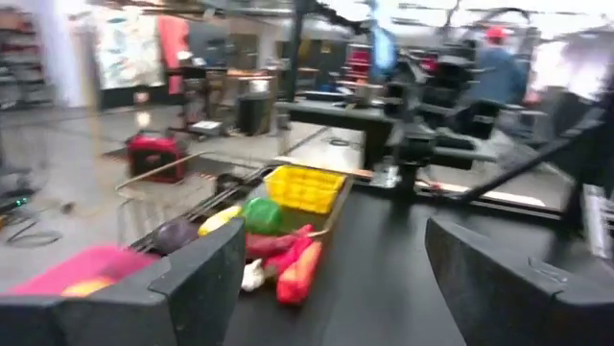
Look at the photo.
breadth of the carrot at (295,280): 3.9 cm
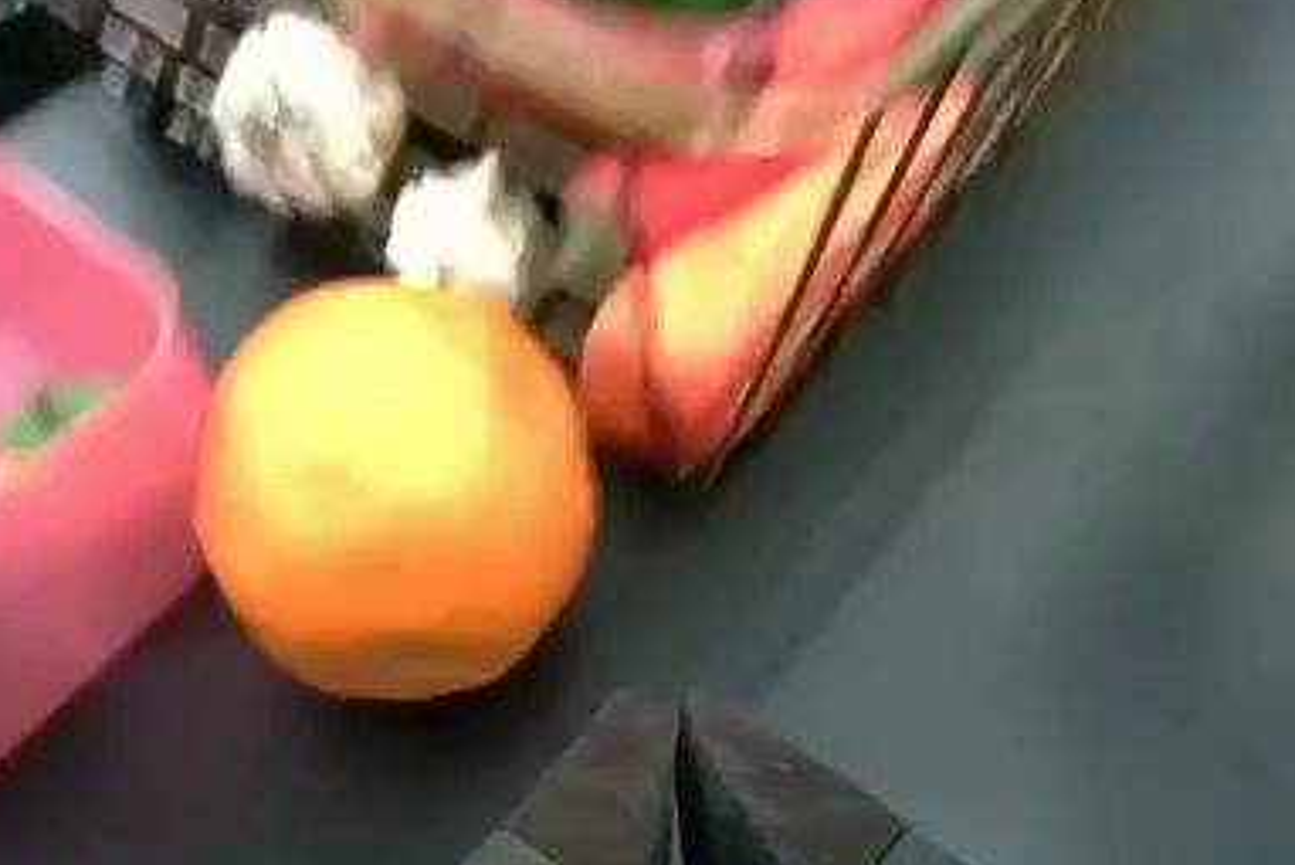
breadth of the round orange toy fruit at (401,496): 6.6 cm
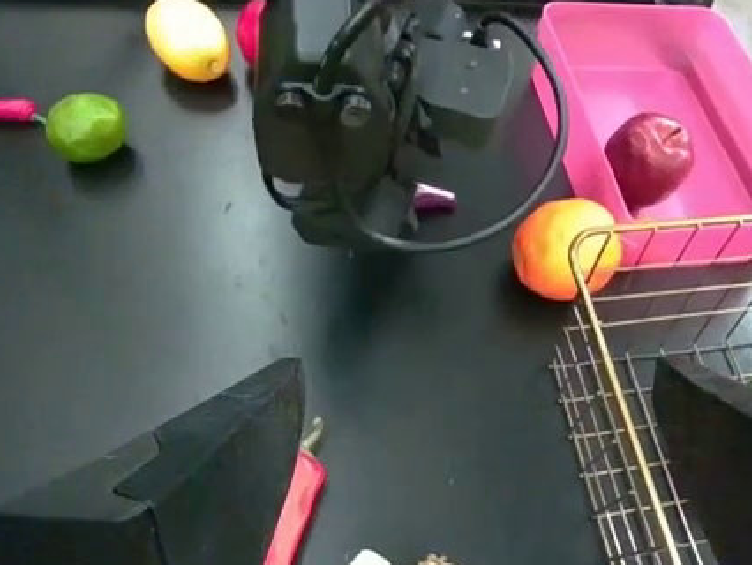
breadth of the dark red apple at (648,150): 6.1 cm
